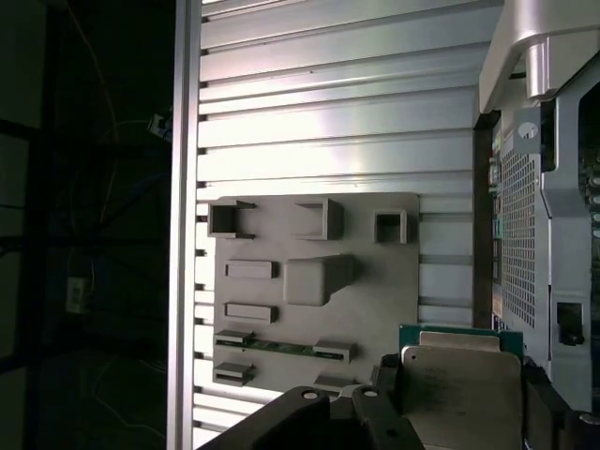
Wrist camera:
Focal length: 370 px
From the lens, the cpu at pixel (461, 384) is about six inches away.
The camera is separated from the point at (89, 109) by sixty-two inches.
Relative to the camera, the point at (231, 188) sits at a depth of sixteen inches.
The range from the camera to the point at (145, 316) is fifty-six inches.
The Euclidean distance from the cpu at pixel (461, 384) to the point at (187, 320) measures twelve inches.
